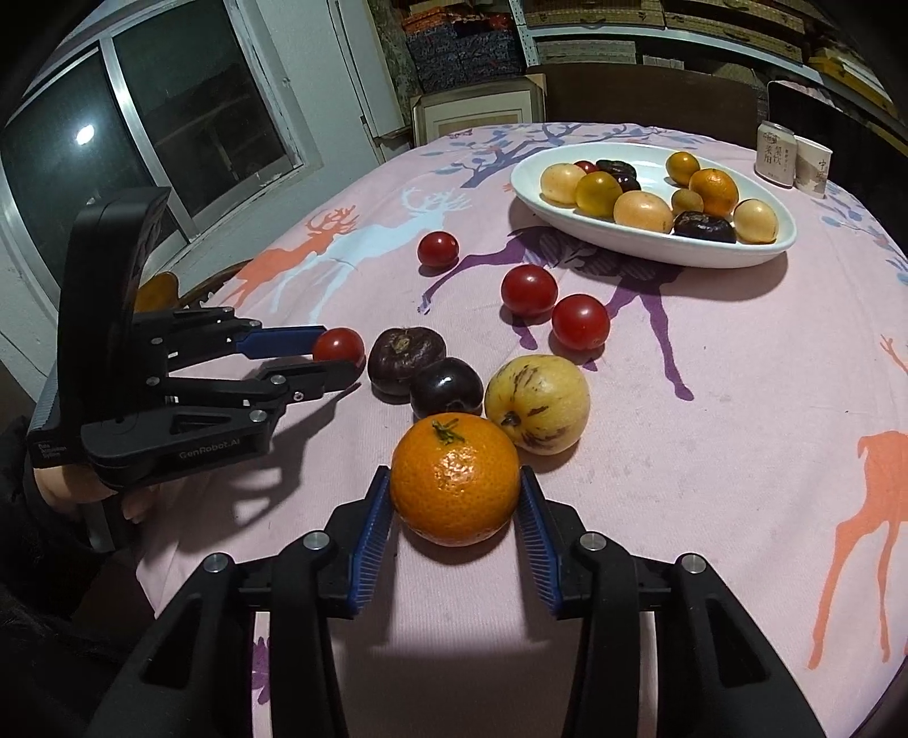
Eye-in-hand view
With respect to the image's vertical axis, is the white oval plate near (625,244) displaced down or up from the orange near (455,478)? up
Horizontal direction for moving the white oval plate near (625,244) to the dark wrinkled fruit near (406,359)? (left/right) left
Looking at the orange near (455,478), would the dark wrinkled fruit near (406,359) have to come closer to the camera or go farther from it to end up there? closer
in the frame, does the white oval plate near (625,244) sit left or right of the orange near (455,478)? right
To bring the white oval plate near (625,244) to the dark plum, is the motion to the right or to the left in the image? left
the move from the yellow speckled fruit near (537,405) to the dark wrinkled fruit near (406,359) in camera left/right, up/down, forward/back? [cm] left 5.2 / up 2.0 / forward 5.3
